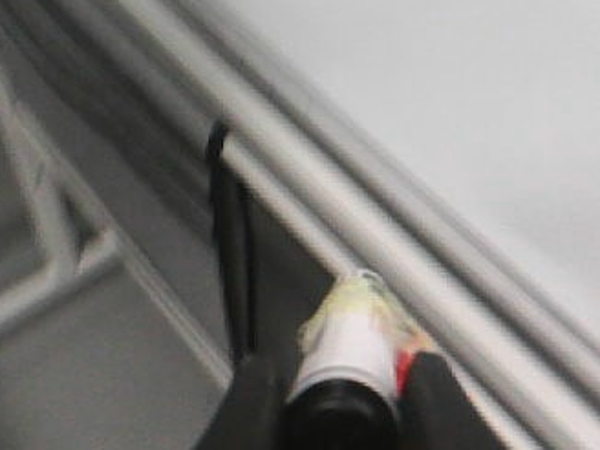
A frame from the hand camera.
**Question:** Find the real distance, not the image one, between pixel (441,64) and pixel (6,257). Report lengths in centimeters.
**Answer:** 116 centimeters

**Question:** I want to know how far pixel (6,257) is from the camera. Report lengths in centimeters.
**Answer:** 137 centimeters

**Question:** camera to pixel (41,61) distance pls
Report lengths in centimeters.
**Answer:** 75 centimeters

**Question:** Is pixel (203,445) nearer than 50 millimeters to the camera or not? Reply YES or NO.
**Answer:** NO

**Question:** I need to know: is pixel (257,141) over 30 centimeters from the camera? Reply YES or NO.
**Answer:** YES

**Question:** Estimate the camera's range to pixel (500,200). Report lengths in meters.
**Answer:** 0.33 meters

